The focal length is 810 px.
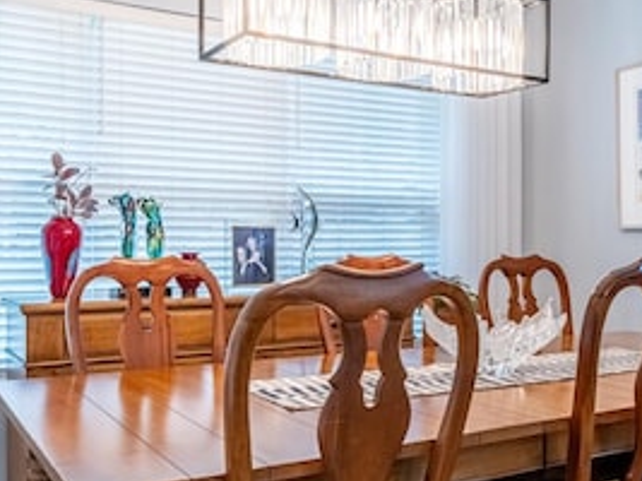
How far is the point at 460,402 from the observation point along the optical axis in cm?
136

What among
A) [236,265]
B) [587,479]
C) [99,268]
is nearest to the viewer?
[587,479]

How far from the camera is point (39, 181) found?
3.29m

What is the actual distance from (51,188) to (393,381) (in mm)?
2333

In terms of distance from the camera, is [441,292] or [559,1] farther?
[559,1]

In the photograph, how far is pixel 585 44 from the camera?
4257mm

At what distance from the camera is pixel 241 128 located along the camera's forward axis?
12.3 feet

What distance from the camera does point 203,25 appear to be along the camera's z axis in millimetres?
2355

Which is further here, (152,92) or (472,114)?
(472,114)

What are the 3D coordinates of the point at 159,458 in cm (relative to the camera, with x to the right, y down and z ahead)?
(-27, 37, 137)

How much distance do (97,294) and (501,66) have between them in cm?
192

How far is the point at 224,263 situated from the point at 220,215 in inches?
8.7

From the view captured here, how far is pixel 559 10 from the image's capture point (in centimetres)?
444

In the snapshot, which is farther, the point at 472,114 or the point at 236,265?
the point at 472,114

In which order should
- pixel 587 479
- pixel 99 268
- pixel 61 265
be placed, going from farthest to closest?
1. pixel 61 265
2. pixel 99 268
3. pixel 587 479

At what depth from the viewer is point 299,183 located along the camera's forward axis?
154 inches

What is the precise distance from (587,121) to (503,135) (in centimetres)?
45

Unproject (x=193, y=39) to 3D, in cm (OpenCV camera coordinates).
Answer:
(-56, -89, 364)

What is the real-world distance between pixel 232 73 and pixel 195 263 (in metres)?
1.50

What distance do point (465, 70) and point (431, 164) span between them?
1.90 meters

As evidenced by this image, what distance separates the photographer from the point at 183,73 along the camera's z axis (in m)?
3.61

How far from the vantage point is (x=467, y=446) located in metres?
1.52

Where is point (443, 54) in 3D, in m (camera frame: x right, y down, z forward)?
(0.37, -0.55, 2.40)
